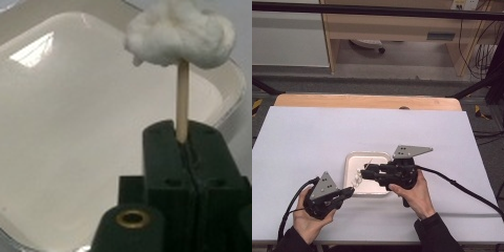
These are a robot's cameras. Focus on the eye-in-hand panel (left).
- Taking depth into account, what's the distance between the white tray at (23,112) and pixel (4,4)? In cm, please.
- 10.8cm.
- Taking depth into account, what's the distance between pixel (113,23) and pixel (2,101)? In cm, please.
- 9.1cm.
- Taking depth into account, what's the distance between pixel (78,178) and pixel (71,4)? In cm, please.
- 13.6cm.
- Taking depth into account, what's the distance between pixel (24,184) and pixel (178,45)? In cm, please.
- 12.1cm.
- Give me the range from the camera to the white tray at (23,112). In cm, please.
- 21.9cm.
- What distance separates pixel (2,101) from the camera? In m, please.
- 0.224m.
